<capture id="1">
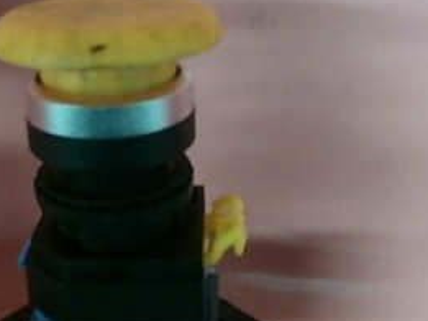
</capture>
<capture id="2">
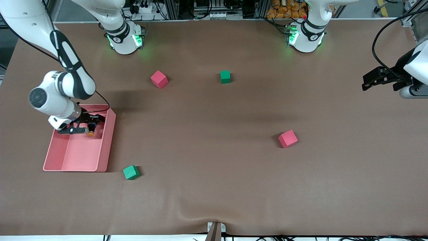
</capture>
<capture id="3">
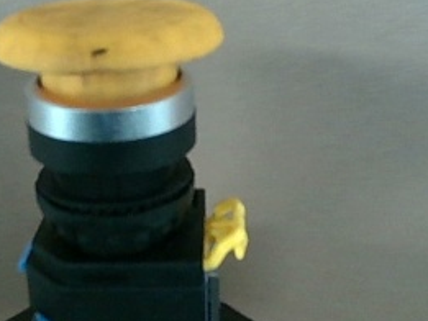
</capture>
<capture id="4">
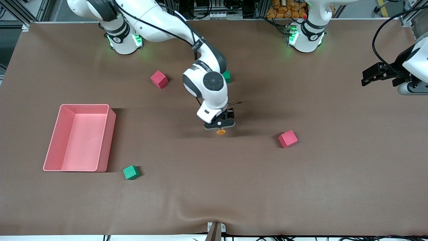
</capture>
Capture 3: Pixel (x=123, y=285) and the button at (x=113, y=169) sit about 2cm from each other.
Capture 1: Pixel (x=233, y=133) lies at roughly 17cm from the camera.
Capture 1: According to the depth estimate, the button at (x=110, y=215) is 11cm from the camera.
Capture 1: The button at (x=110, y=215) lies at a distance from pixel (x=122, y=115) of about 2cm.
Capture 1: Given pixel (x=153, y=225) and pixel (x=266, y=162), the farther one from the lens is pixel (x=266, y=162).
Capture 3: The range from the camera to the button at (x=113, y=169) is 11cm.
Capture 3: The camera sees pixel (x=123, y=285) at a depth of 12cm.
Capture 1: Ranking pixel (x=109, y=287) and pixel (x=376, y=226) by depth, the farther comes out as pixel (x=376, y=226).
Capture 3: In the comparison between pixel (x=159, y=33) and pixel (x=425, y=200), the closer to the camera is pixel (x=159, y=33).
